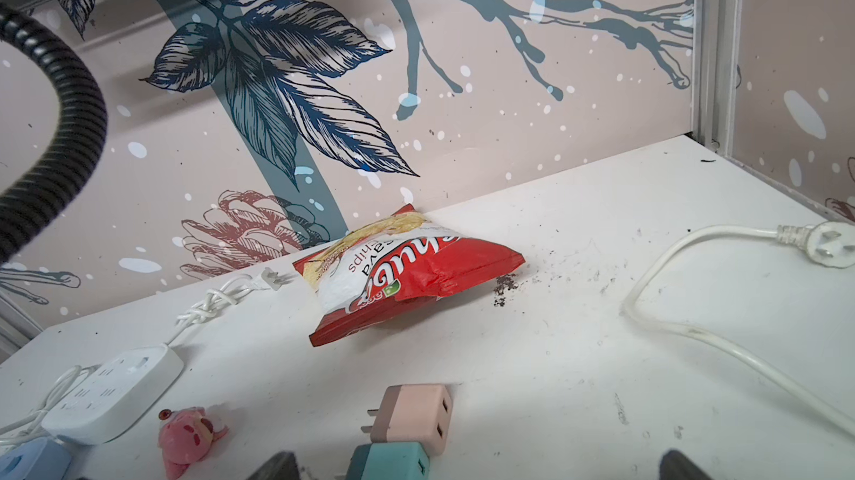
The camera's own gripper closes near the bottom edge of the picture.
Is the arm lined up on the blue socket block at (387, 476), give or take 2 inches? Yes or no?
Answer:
No
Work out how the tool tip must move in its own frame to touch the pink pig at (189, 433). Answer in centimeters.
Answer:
The gripper should go 22.6 centimeters left, 15.7 centimeters down and 14.0 centimeters forward.
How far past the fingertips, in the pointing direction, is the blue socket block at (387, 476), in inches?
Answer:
Roughly 3.0 inches.
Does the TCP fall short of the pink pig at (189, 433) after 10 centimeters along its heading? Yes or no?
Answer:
Yes
